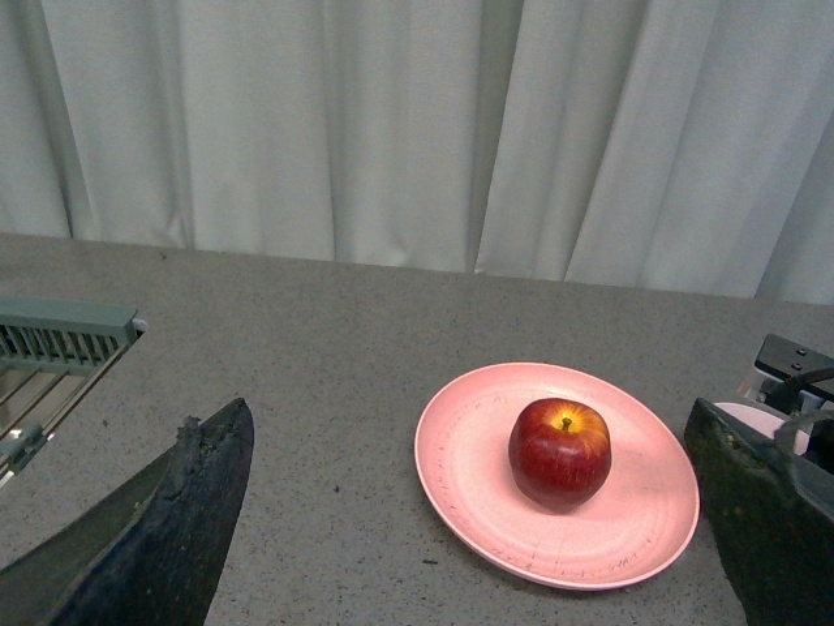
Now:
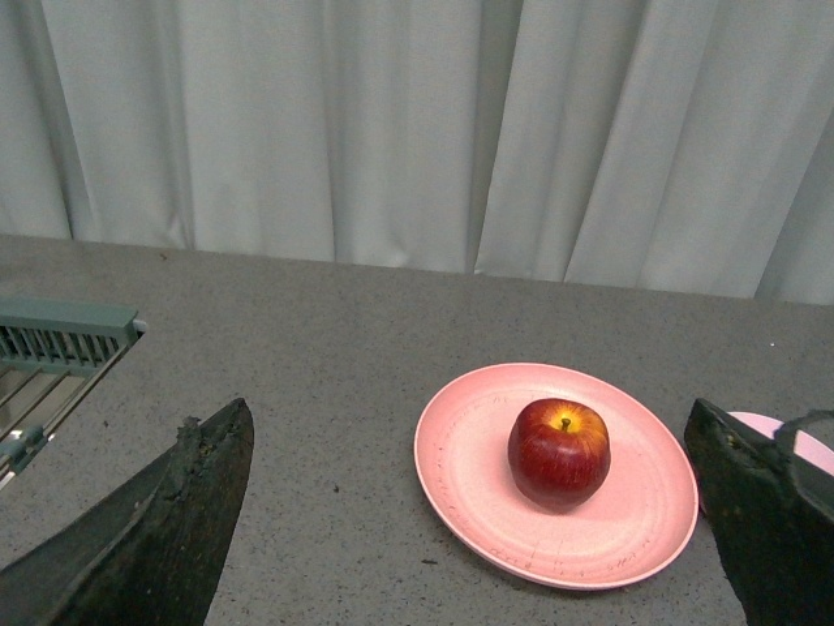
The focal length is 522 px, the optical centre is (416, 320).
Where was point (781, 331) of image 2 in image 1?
[781, 331]
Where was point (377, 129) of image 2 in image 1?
[377, 128]
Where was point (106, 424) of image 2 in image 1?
[105, 423]
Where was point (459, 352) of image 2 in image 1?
[459, 352]
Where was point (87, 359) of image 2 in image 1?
[87, 358]
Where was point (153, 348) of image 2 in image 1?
[152, 348]
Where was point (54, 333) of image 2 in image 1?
[53, 332]
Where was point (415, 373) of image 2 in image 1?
[415, 373]
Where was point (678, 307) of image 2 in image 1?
[678, 306]
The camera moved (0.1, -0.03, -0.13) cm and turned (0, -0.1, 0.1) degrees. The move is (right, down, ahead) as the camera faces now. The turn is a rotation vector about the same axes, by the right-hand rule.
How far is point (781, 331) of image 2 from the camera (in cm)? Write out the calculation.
In image 1: (781, 331)
Lens distortion: small
Corrected for the turn = (781, 331) rotated by (0, 0.1, -0.1) degrees = (782, 330)
Parallax in x = 782 − 781 = 1 px, too small to triangulate
Estimated depth ≈ 67.2 cm
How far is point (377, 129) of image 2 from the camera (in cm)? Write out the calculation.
In image 1: (377, 128)
Lens distortion: small
Corrected for the turn = (377, 128) rotated by (0, 0.1, -0.1) degrees = (378, 128)
Parallax in x = 378 − 377 = 1 px, too small to triangulate
Estimated depth ≈ 64.6 cm
